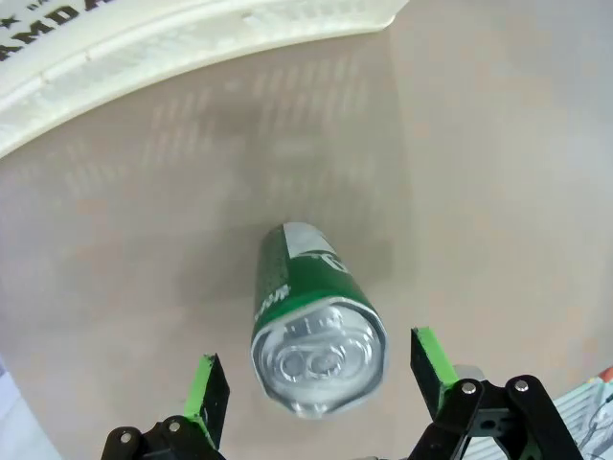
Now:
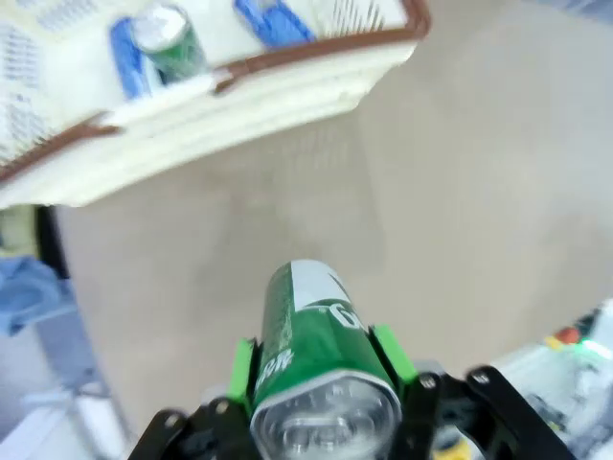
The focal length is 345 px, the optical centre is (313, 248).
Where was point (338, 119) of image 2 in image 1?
[354, 37]
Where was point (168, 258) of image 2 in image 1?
[69, 259]
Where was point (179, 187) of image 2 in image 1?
[80, 148]
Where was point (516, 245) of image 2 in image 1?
[590, 267]
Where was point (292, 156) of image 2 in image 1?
[266, 96]
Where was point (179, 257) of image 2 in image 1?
[84, 259]
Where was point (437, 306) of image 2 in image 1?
[476, 349]
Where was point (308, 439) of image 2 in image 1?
moved
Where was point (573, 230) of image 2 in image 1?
out of view
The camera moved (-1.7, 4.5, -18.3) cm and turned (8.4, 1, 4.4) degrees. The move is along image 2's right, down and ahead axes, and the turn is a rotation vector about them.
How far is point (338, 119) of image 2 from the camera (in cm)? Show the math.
Same point in image 1: (354, 37)
Lens distortion: too large to triangulate
Estimated depth ≈ 41.2 cm
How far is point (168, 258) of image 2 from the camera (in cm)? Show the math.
Same point in image 1: (69, 259)
Lens distortion: too large to triangulate
Estimated depth ≈ 40.6 cm
